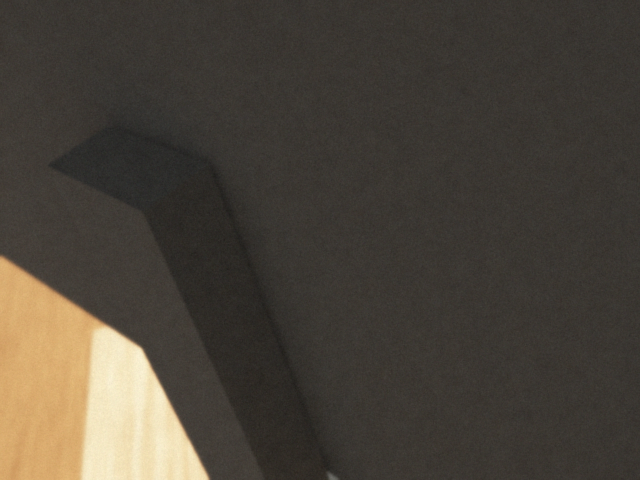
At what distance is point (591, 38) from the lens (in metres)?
0.14

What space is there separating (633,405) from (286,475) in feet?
0.55

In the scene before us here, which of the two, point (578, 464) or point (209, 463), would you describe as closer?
point (578, 464)

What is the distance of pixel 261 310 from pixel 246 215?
1.63 inches

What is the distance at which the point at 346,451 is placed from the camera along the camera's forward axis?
1.048 feet

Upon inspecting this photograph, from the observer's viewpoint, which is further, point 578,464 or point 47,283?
point 47,283

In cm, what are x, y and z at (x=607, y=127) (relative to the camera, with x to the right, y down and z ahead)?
(4.8, -1.9, 14.7)

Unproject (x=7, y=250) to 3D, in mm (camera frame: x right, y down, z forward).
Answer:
(-182, 6, 511)

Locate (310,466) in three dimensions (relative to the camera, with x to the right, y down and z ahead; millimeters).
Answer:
(-4, 86, 335)

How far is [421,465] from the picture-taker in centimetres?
28.0

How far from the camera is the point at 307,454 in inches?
13.03

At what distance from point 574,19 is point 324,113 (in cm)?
7.5

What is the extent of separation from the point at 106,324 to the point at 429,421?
0.24 meters

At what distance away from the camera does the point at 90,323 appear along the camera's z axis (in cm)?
173.3

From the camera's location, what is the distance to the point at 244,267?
279 mm

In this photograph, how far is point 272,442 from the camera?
31.4 cm

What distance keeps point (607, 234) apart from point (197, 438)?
229 millimetres

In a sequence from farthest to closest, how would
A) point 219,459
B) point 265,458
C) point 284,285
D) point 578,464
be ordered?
point 219,459
point 265,458
point 284,285
point 578,464

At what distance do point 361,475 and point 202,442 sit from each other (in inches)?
2.65

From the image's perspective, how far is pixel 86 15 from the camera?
0.26 meters

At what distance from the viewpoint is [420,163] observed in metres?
0.19

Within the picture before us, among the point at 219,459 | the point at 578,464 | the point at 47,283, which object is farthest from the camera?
the point at 47,283
